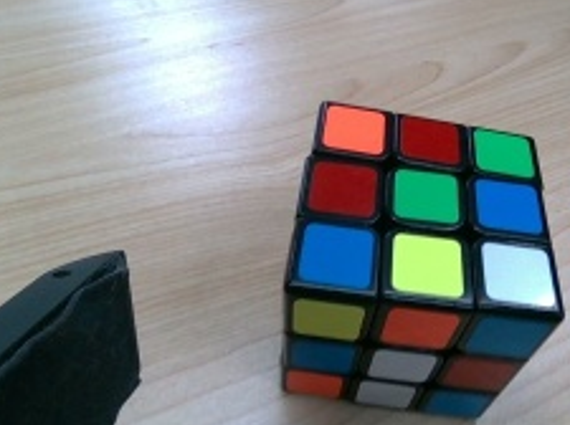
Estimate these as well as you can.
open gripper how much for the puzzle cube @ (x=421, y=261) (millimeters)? Roughly 49 mm.
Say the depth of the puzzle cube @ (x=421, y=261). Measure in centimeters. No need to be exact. Roughly 10 cm.
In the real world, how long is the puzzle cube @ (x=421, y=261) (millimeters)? Roughly 75 mm.
